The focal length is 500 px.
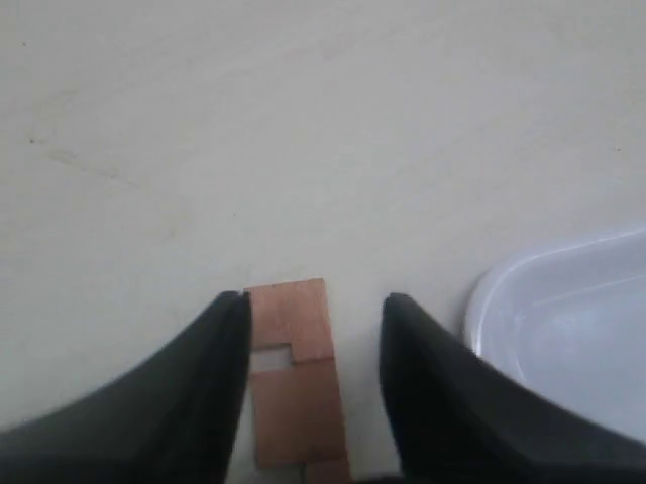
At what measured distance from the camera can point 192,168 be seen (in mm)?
178

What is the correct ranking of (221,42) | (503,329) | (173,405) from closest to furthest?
(173,405) < (503,329) < (221,42)

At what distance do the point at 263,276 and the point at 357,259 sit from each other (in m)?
0.031

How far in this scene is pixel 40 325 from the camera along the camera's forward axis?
0.158 meters

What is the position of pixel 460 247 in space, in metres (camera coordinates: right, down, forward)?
(0.045, 0.009, 0.161)

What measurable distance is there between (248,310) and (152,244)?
0.215 feet

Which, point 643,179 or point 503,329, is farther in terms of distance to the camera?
point 643,179

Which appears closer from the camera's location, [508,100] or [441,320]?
[441,320]

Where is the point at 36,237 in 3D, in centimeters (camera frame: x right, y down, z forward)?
(-9.6, 0.6, 17.0)

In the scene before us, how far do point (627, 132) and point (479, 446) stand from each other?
0.514ft

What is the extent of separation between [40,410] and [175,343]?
8.8 centimetres

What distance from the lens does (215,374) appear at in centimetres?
8.6

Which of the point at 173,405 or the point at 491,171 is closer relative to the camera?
the point at 173,405

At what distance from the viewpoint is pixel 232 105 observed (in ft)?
0.616

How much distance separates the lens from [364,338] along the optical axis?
0.151 metres

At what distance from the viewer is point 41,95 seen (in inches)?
7.65

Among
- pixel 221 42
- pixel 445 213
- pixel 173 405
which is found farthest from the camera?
pixel 221 42

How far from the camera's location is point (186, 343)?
8.9cm

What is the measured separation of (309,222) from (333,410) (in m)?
0.060

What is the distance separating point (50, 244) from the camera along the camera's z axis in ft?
0.554

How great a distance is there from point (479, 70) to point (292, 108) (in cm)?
7.2

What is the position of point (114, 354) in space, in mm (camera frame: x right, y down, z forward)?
(-63, 41, 153)

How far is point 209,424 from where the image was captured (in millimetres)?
83
